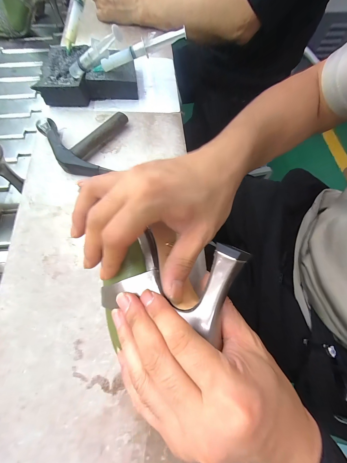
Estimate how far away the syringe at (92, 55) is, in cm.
28.5
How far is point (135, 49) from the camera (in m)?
0.297
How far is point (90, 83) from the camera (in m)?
0.331
